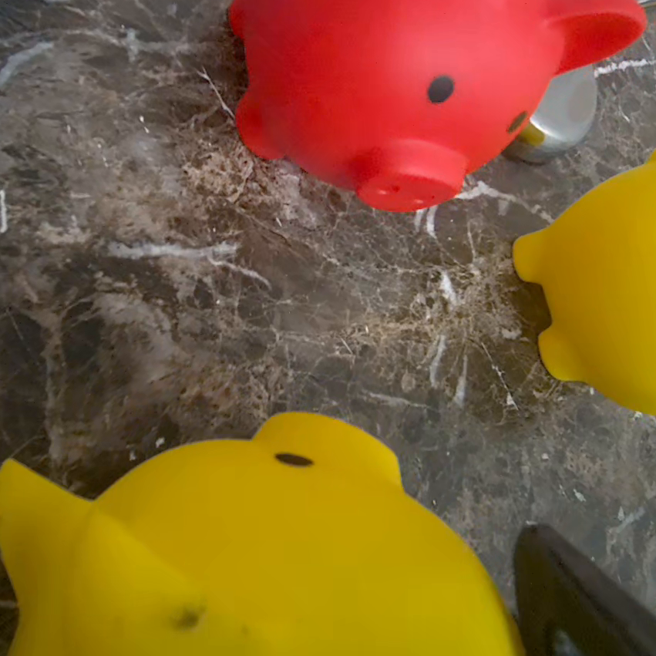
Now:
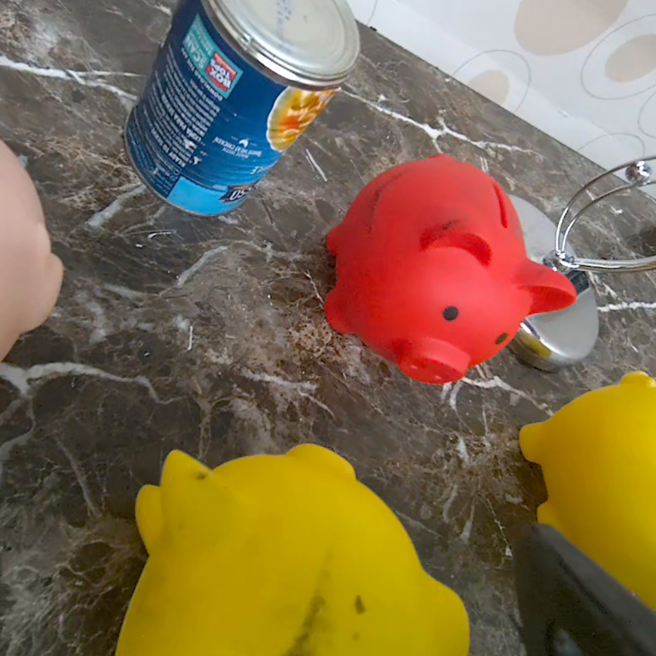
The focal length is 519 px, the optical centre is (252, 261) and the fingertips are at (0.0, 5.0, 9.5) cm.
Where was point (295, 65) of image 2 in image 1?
out of view
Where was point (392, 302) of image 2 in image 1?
[341, 88]
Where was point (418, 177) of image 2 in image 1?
out of view
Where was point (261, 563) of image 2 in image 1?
out of view
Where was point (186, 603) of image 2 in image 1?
out of view
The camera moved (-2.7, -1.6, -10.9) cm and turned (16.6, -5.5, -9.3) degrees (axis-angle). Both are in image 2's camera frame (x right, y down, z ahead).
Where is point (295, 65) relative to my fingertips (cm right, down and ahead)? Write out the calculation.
In image 1: out of view, so can't triangulate
Depth ≈ 22.0 cm
Right of the camera ≈ 1.8 cm
Down from the camera ≈ -7.8 cm
Offset = (right, down, depth) − fingertips = (1.8, -7.8, 22.0) − (0.0, 5.0, 9.5) = (1.8, -12.8, 12.5) cm
Would closing now pinch that exact spot? no
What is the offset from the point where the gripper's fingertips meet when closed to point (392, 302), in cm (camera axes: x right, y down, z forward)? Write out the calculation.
In image 1: (341, 88)
Lens distortion: small, but non-square pixels can throw off triangulation
Depth ≈ 26.2 cm
Right of the camera ≈ 7.1 cm
Down from the camera ≈ 1.9 cm
Offset = (right, down, depth) − fingertips = (7.1, 1.9, 26.2) − (0.0, 5.0, 9.5) = (7.1, -3.1, 16.7) cm
Would closing now pinch that exact spot? no
